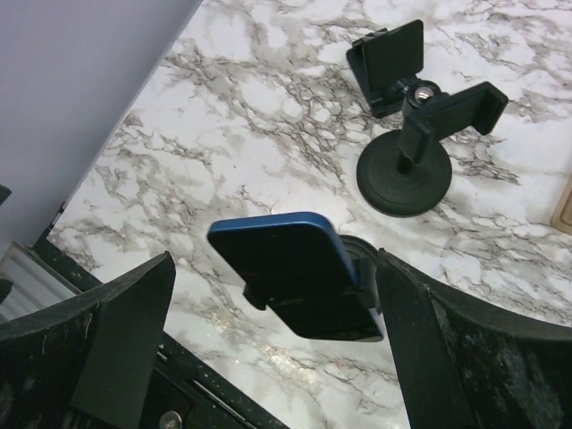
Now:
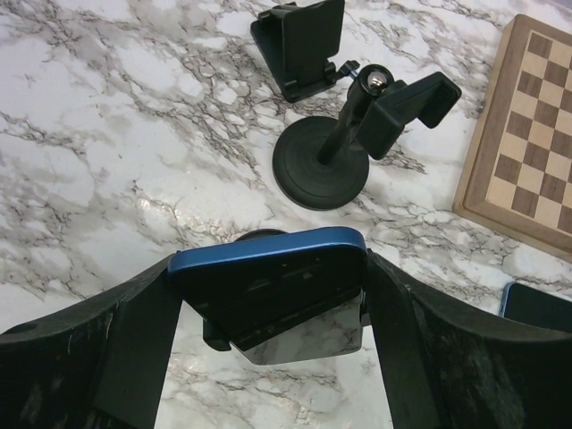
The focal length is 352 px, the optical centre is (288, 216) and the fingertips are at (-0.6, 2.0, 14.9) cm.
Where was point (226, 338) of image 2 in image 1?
[264, 301]
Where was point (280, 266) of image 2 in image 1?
[272, 237]
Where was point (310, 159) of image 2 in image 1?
[389, 169]
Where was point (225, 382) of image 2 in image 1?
[298, 359]
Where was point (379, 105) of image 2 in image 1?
[413, 115]
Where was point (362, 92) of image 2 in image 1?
[410, 106]
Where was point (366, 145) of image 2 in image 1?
[406, 152]
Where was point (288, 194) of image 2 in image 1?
[368, 200]
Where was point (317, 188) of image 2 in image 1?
[395, 195]
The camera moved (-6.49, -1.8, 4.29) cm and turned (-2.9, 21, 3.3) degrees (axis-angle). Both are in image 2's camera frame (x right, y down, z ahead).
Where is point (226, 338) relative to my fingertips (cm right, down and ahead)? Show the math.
Same point in image 1: (264, 301)
Lens distortion: small
With the camera's turn undone = (264, 301) rotated by (2.9, -21, -3.3) degrees = (131, 295)
Disparity in x = 131 − 226 = -95 px
Pixels from centre = 131 − 288 = -157 px
Depth = (focal length × move right − pixels from centre × move ahead) ÷ disparity = (352 × (-6.49) − (-157) × 4.29) ÷ (-95) = (-2284.48 − (-673.53)) ÷ (-95) = -1610.95 ÷ (-95) = 17.0 cm
Right of the camera = (x − centre x) × depth ÷ focal length = (226 − 288) × 17.0 ÷ 352 = -3.0 cm
Down from the camera = (y − centre y) × depth ÷ focal length = (338 − 216) × 17.0 ÷ 352 = 5.9 cm
From the fingertips = (right, down, depth) − fingertips = (-3.0, 5.9, 17.0) − (-0.6, 2.0, 14.9) = (-2.4, 3.9, 2.1) cm
Is that point where the fingertips would close? no
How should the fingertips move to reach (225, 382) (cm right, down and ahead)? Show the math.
Same point in image 1: (298, 359)
Lens distortion: small
With the camera's turn undone = (298, 359) rotated by (2.9, -21, -3.3) degrees = (174, 349)
Disparity in x = 174 − 225 = -51 px
Pixels from centre = 174 − 288 = -114 px
Depth = (focal length × move right − pixels from centre × move ahead) ÷ disparity = (352 × (-6.49) − (-114) × 4.29) ÷ (-51) = (-2284.48 − (-489.06)) ÷ (-51) = -1795.42 ÷ (-51) = 35.2 cm
Right of the camera = (x − centre x) × depth ÷ focal length = (225 − 288) × 35.2 ÷ 352 = -6.3 cm
Down from the camera = (y − centre y) × depth ÷ focal length = (382 − 216) × 35.2 ÷ 352 = 16.6 cm
From the fingertips = (right, down, depth) − fingertips = (-6.3, 16.6, 35.2) − (-0.6, 2.0, 14.9) = (-5.7, 14.6, 20.3) cm
Is that point where the fingertips would close? no
